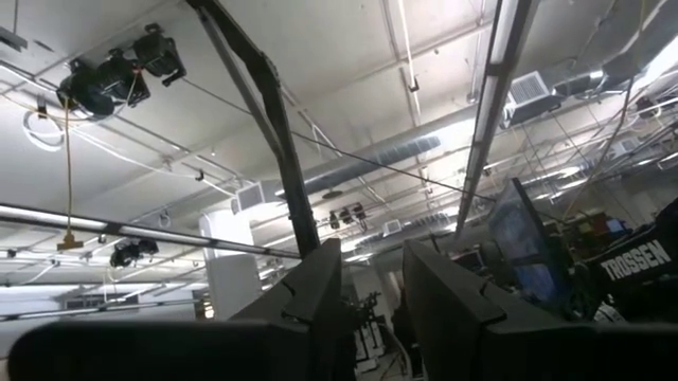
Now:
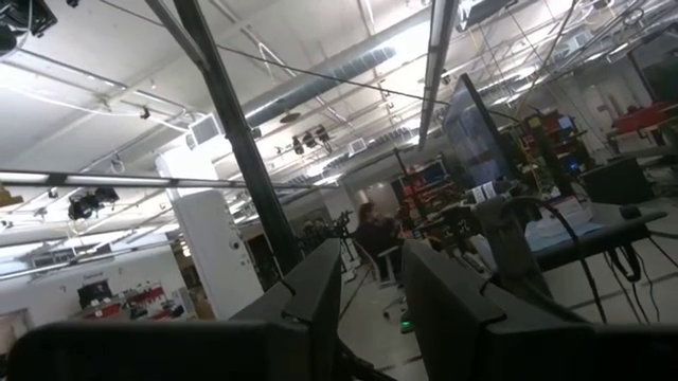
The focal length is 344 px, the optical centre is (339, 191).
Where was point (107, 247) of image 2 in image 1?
[135, 297]
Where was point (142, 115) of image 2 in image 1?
[197, 178]
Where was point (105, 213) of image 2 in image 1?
[142, 263]
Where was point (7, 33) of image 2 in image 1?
[109, 102]
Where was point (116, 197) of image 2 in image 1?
[156, 249]
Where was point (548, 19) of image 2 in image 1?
[592, 124]
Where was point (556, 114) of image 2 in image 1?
[604, 216]
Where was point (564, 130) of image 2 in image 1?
[613, 234]
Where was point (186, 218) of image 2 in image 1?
[217, 279]
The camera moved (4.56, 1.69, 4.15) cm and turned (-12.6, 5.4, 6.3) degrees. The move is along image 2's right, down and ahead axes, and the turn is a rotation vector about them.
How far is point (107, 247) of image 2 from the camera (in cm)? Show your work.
Same point in image 1: (135, 297)
Lens distortion: small
Corrected for the turn = (135, 297) rotated by (12.6, -5.4, -6.3) degrees = (110, 246)
Parallax in x = 110 - 107 = 3 px, too small to triangulate
Depth by eye ≈ 543.3 cm
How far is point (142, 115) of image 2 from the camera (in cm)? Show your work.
Same point in image 1: (197, 178)
Lens distortion: small
Corrected for the turn = (197, 178) rotated by (12.6, -5.4, -6.3) degrees = (148, 117)
Parallax in x = 148 - 142 = 6 px, too small to triangulate
Depth by eye ≈ 342.4 cm
